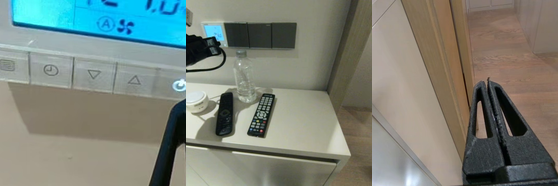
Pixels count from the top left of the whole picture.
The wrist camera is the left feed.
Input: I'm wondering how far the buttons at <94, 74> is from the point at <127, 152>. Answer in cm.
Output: 6.6 cm.
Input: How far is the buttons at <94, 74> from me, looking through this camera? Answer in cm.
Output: 15.9 cm.
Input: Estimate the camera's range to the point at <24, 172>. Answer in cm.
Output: 22.5 cm.
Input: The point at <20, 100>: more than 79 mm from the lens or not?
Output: Yes.
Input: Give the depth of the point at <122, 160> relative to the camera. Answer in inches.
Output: 8.4 in.
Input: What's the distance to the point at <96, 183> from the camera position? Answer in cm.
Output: 22.7 cm.
